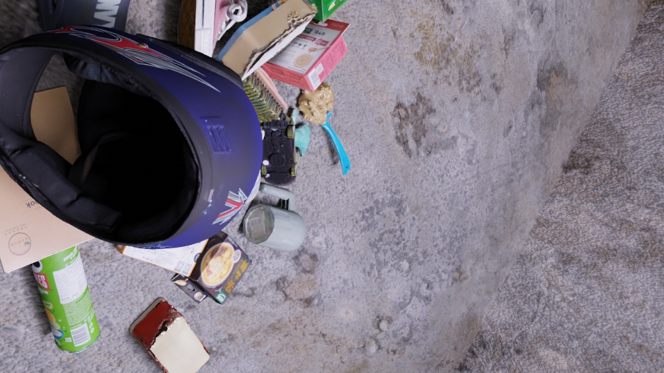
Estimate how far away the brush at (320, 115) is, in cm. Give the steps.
Edges: (321, 83), (343, 174)
True size across the view ~ 19.0 cm
Size in the image = sqrt((343 - 321)**2 + (174 - 83)**2) = 94 px
Focal length ~ 610 px
Depth = focal length * true size / size in the image = 610 * 19.0 / 94 = 123.3 cm
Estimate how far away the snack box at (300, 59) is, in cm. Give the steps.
Edges: (283, 82), (348, 23)
True size across the view ~ 15.1 cm
Size in the image = sqrt((348 - 283)**2 + (82 - 23)**2) = 88 px
Depth = focal length * true size / size in the image = 610 * 15.1 / 88 = 104.7 cm
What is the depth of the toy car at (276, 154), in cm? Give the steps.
Edges: (284, 114), (285, 185)
True size across the view ~ 13.1 cm
Size in the image = sqrt((285 - 284)**2 + (185 - 114)**2) = 71 px
Depth = focal length * true size / size in the image = 610 * 13.1 / 71 = 112.5 cm
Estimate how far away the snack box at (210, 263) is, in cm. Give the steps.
Edges: (240, 247), (191, 298)
True size across the view ~ 13.2 cm
Size in the image = sqrt((240 - 191)**2 + (298 - 247)**2) = 71 px
Depth = focal length * true size / size in the image = 610 * 13.2 / 71 = 113.4 cm
